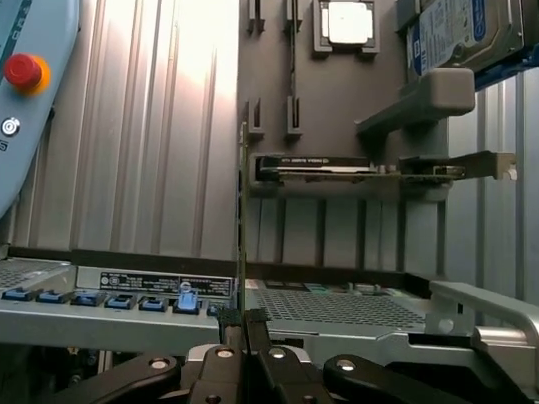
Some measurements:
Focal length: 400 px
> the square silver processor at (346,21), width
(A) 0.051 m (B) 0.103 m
A
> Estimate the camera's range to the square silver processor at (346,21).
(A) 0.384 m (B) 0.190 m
A
